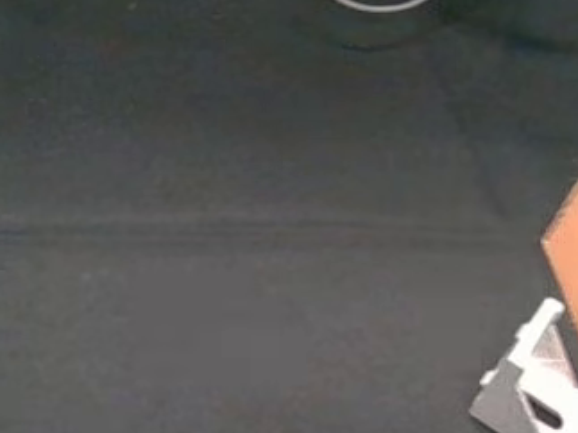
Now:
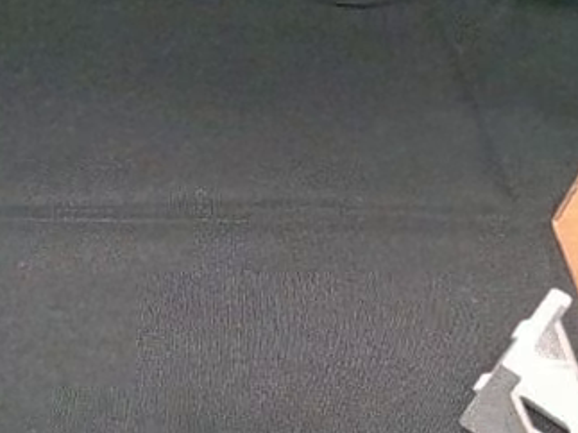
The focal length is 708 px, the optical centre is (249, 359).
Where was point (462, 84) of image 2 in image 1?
[460, 120]
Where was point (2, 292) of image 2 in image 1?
[70, 301]
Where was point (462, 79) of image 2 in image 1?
[460, 115]
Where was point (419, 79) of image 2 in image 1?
[422, 115]
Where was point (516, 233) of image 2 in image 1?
[511, 251]
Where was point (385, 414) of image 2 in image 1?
[406, 405]
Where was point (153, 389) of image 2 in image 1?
[207, 384]
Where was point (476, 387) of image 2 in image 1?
[483, 381]
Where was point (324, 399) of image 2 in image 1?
[354, 393]
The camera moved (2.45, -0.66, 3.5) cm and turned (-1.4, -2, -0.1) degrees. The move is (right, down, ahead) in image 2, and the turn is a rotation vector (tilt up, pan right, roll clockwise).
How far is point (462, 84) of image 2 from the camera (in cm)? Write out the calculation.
Match in image 1: (460, 120)
Lens distortion: small
With the camera's turn undone = (460, 120) rotated by (1.4, 2, 0.1) degrees = (490, 98)
Shift in x = 490 - 462 = 28 px
Pixels from centre = 490 - 249 = 241 px
Depth = (focal length * move right - pixels from centre * move ahead) / shift = (708 * 2.45 - 241 * 3.5) / 28 = (1734.6 - 843.5) / 28 = 891.1 / 28 = 31.8 cm
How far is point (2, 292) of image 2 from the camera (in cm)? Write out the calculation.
Match in image 1: (70, 301)
Lens distortion: small
With the camera's turn undone = (70, 301) rotated by (1.4, 2, 0.1) degrees = (96, 284)
Shift in x = 96 - 2 = 94 px
Pixels from centre = 96 - 249 = -153 px
Depth = (focal length * move right - pixels from centre * move ahead) / shift = (708 * 2.45 - (-153) * 3.5) / 94 = (1734.6 - (-535.5)) / 94 = 2270.1 / 94 = 24.1 cm
